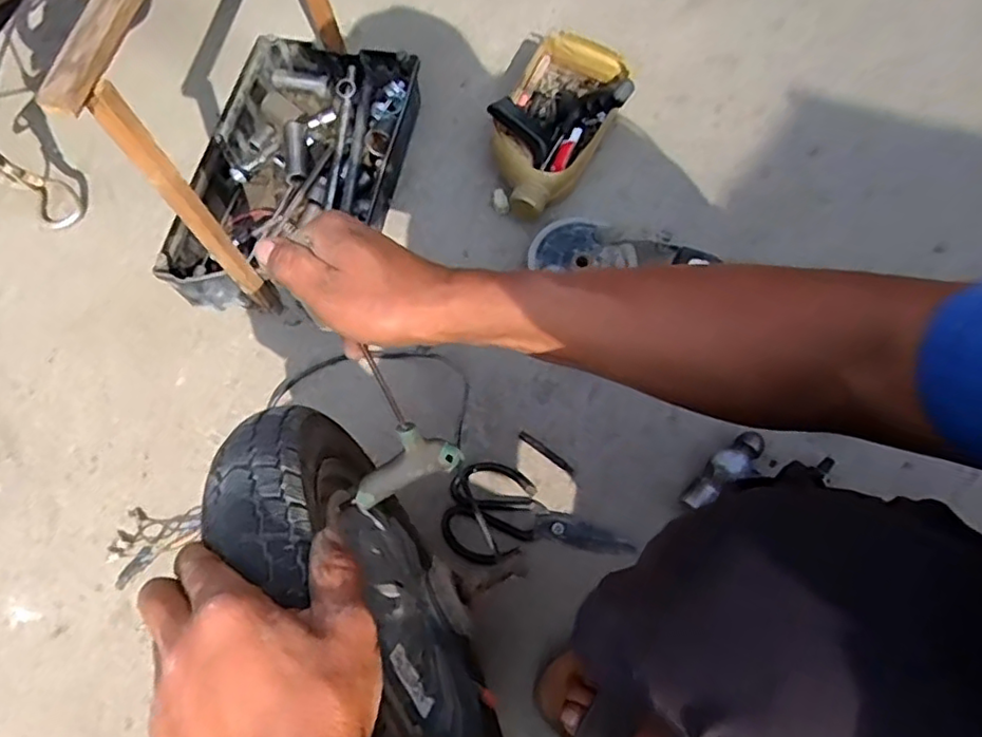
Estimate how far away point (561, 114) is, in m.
0.781
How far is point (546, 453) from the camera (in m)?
0.713
